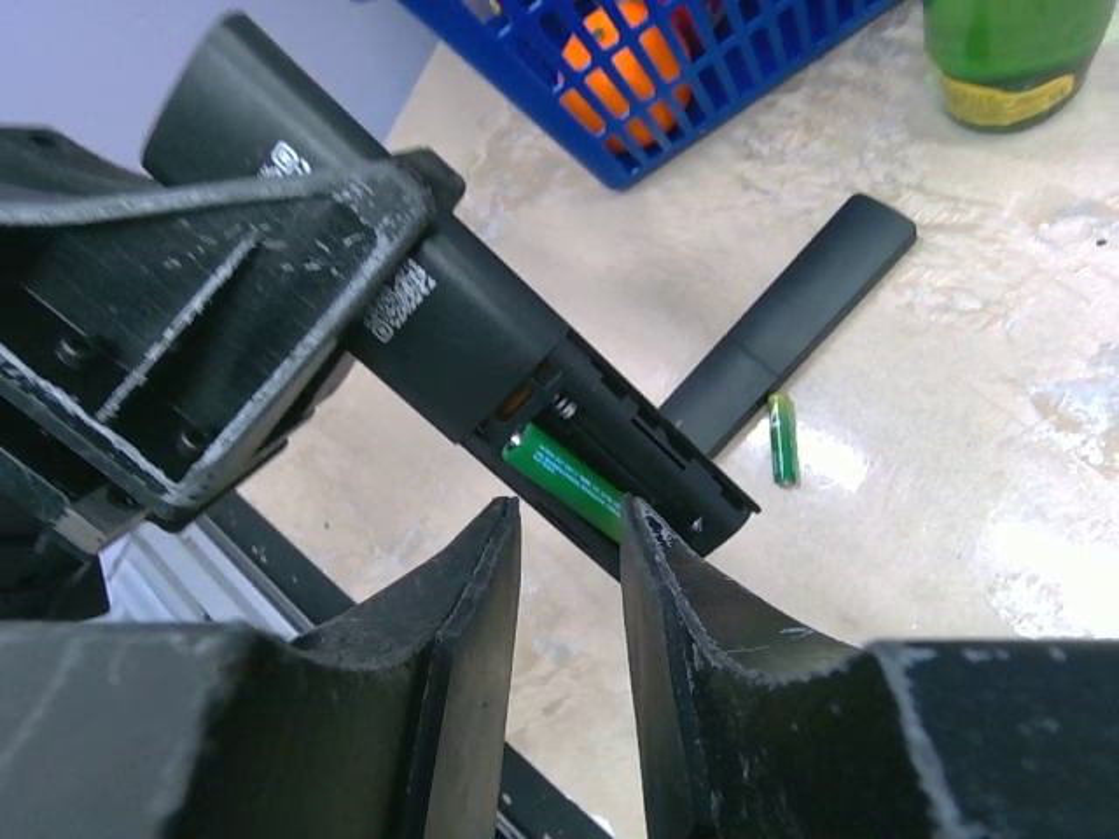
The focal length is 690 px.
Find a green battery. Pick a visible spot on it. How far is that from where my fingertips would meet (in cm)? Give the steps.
Where the fingertips would meet: pixel (566, 513), depth ≈ 14.9 cm
Green battery: pixel (530, 453), depth ≈ 15.0 cm
Ahead = object depth − fingertip depth = 15.0 − 14.9 = 0.1 cm
Right of the fingertips ≈ -0.8 cm
Down from the fingertips ≈ -1.3 cm
Straight-line distance = √(ahead² + right² + down²) = √(0.1² + (-0.8)² + (-1.3)²) = 1.5 cm
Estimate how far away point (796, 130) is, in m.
0.371
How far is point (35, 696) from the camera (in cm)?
3.2
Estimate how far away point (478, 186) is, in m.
0.480
